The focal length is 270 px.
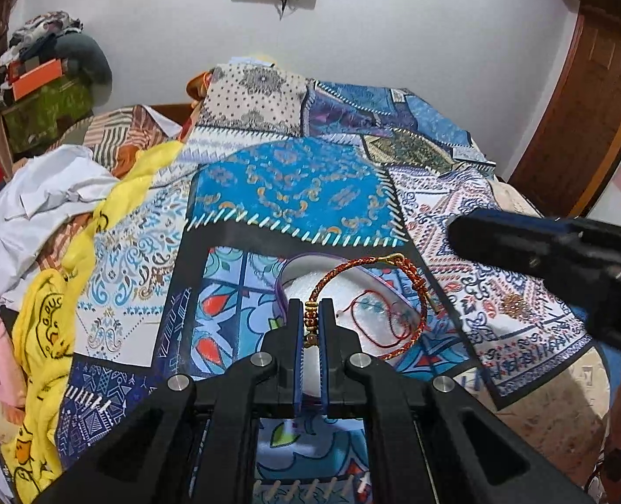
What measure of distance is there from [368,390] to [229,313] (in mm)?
129

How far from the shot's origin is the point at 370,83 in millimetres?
1268

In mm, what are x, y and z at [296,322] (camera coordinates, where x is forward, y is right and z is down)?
(101, -5, 27)

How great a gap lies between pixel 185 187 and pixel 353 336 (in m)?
0.220

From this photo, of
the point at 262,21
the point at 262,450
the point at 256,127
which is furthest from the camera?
the point at 262,21

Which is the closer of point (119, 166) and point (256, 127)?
point (256, 127)

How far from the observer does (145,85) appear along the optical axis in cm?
105.8

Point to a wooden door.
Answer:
[583,102]

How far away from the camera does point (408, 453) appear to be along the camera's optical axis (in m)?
0.044

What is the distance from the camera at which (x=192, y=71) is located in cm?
107.8

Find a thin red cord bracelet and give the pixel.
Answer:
[375,315]

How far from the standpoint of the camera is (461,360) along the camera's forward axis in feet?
0.469

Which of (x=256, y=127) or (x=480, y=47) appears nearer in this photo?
(x=256, y=127)

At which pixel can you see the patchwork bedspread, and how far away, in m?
(294, 190), 0.279 m

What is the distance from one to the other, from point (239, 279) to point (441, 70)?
1.696 m

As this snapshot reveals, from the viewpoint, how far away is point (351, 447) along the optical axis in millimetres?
124

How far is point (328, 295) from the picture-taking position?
178mm

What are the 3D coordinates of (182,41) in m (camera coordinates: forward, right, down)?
(0.930, -0.661, -1.059)

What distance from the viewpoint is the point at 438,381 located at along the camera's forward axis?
66 mm

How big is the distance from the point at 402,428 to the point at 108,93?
179.8cm
